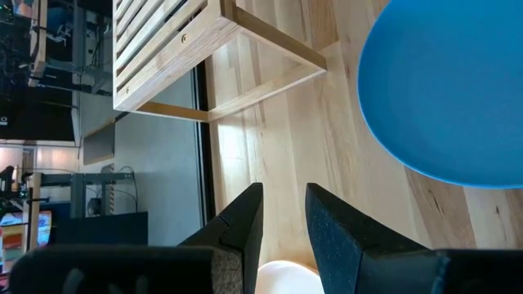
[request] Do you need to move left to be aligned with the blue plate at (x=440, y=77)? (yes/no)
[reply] no
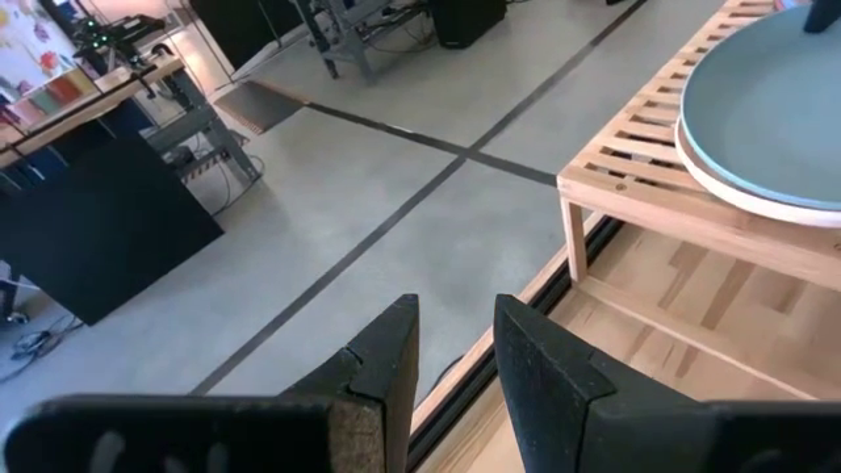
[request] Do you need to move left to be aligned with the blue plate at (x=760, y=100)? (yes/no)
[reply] no
